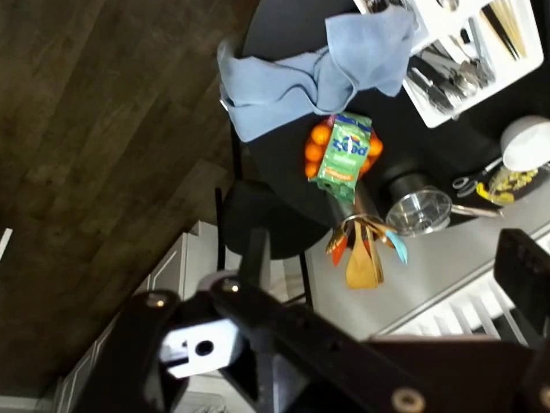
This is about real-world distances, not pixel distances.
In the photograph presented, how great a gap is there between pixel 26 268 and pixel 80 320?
0.624 meters

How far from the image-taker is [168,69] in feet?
4.904

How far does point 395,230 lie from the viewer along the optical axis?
1.119m

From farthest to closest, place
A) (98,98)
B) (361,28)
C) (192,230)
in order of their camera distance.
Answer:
(192,230), (98,98), (361,28)

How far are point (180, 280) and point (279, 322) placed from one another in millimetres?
2034

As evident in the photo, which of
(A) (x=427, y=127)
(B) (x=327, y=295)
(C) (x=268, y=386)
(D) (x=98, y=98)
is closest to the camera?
(C) (x=268, y=386)

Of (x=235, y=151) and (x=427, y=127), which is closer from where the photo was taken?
(x=427, y=127)

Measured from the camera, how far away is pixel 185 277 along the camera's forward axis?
207.5cm

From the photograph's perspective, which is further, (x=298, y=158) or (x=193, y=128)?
(x=193, y=128)

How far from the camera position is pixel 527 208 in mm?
1267

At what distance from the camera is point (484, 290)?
1.318 m

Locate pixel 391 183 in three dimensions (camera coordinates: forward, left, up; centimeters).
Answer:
(114.6, -32.3, 6.3)

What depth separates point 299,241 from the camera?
1.856 m

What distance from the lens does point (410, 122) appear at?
0.986m

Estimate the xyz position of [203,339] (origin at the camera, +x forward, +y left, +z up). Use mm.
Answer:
(115, 19, -36)

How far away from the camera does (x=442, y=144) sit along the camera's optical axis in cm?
105.1

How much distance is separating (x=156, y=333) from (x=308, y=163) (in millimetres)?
973

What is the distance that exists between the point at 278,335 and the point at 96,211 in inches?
82.35

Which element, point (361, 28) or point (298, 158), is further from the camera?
point (298, 158)

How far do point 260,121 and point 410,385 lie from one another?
2.960ft

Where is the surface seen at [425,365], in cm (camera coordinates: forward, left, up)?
(8.7, -3.2, -3.4)

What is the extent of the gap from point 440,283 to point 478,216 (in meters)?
0.279

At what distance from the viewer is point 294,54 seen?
2.776 feet
